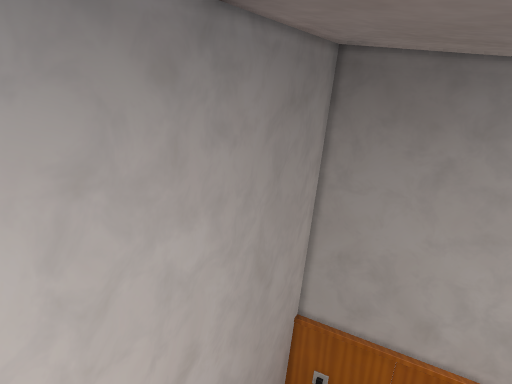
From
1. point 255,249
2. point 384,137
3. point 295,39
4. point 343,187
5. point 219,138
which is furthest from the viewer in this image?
point 343,187

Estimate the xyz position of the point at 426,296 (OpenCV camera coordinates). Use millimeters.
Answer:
(800, 490, 1883)

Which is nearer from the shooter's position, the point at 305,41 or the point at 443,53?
the point at 305,41

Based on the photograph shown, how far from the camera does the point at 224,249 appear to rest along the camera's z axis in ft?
4.181

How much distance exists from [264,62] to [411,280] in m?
1.273

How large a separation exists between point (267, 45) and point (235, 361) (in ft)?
3.844

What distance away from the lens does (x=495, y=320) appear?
1765 mm

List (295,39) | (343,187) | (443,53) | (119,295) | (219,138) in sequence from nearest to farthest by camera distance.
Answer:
(119,295) < (219,138) < (295,39) < (443,53) < (343,187)

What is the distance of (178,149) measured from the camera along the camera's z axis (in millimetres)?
947

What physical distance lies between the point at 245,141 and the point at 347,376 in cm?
153.8

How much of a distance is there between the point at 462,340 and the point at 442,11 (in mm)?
1594

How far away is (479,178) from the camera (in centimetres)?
167.5

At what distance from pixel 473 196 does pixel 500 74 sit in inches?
19.57

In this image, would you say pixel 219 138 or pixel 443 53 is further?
pixel 443 53

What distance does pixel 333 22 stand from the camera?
1125 mm

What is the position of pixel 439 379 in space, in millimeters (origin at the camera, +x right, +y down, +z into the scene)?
(871, 890, 1904)

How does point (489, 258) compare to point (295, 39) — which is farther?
point (489, 258)

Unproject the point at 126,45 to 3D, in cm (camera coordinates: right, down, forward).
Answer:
(-23.9, -27.0, 73.9)

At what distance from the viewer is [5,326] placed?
2.131 ft

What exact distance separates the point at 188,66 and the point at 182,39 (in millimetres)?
61

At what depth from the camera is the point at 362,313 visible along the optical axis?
2.053 meters

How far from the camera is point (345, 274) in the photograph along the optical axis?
205.0cm

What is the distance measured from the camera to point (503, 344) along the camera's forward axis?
177.1cm
